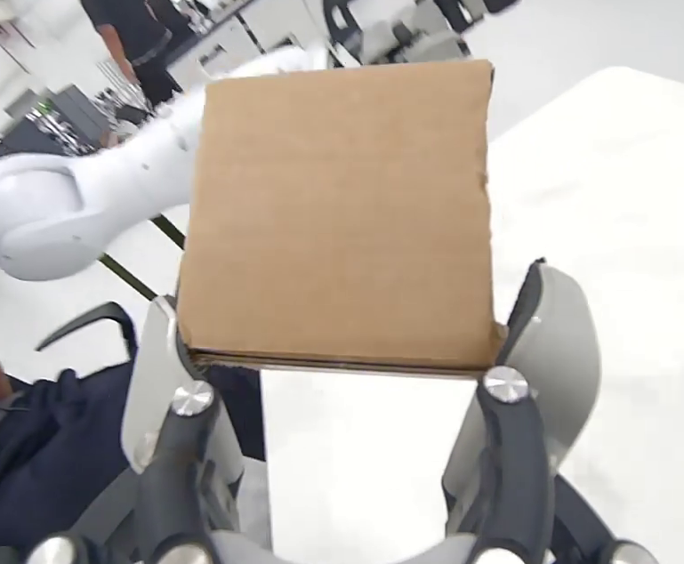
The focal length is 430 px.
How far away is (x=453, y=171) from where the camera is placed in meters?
0.105

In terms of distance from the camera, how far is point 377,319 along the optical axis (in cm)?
10.0

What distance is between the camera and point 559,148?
1.598 ft

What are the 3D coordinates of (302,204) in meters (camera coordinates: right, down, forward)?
(-0.011, -0.020, 0.109)

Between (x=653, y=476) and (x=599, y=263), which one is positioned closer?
(x=653, y=476)

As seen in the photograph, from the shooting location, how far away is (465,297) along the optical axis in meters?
0.098

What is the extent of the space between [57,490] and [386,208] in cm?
60.8

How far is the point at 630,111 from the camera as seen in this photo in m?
0.462

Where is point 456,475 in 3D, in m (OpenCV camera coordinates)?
(0.024, 0.042, 0.090)

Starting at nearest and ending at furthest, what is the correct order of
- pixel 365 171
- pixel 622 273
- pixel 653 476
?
pixel 365 171
pixel 653 476
pixel 622 273

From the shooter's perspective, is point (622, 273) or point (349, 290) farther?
point (622, 273)

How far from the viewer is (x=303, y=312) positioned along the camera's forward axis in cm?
10.3

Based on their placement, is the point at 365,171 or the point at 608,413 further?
the point at 608,413

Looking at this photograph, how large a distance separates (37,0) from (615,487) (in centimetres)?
737.0

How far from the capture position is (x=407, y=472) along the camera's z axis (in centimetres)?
34.9

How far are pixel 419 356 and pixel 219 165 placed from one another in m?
0.073

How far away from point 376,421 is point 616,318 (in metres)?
0.228

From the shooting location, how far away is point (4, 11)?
514.2 centimetres

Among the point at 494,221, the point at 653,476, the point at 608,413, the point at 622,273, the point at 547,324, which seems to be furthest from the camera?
the point at 494,221

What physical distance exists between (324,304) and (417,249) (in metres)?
0.026

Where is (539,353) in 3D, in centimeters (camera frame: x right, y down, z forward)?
(4.0, 1.5, 8.5)

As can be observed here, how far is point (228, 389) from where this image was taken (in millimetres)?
671
